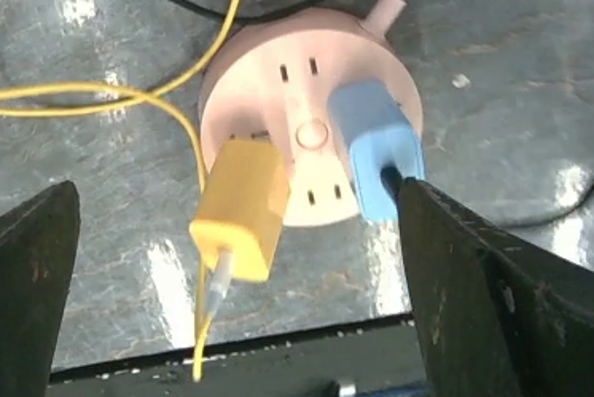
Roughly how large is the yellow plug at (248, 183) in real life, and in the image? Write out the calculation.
Real size: about 4.5 cm
Edge pixels: (229, 251), (261, 142)
Size in pixels = sqrt((261 - 229)^2 + (251 - 142)^2) = 114 px
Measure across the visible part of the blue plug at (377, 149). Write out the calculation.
Real size: about 3.0 cm
Edge pixels: (342, 160), (419, 137)
Size in pixels = sqrt((419 - 342)^2 + (160 - 137)^2) = 80 px
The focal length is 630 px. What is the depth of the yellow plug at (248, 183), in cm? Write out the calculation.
Distance from the camera = focal length * real size / size in pixels = 630 * 4.5 / 114 = 24.9 cm
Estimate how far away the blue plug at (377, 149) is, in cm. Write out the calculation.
Distance from the camera = focal length * real size / size in pixels = 630 * 3.0 / 80 = 23.6 cm
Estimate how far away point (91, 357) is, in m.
0.376
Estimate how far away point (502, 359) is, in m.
0.088
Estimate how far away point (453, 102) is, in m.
0.310
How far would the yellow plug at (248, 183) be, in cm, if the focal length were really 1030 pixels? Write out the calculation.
Distance from the camera = focal length * real size / size in pixels = 1030 * 4.5 / 114 = 40.7 cm
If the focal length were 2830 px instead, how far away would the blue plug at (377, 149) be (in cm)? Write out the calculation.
Distance from the camera = focal length * real size / size in pixels = 2830 * 3.0 / 80 = 106.1 cm
